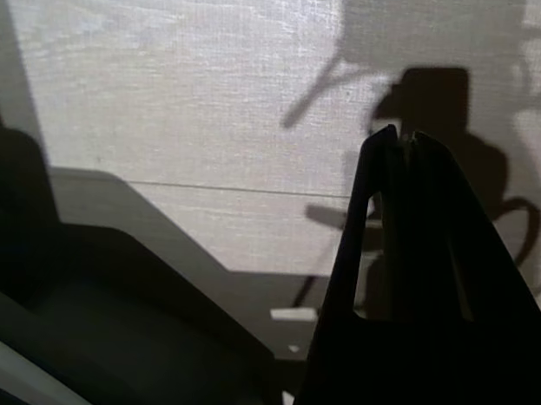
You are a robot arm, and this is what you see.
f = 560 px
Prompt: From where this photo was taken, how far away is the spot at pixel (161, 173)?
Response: 474 mm.

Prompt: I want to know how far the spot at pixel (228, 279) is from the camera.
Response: 510 mm.

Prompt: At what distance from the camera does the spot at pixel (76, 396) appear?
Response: 324 mm.

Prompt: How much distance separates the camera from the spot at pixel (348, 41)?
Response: 398 mm.

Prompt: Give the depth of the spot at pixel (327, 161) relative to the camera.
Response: 443 mm.

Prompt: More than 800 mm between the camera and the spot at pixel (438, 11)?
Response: No.

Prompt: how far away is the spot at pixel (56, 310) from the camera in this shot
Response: 445 mm.

